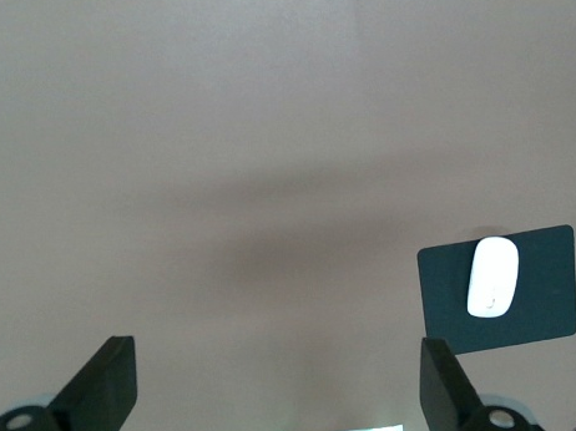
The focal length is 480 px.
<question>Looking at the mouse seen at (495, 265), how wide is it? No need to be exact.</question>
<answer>0.06 metres</answer>
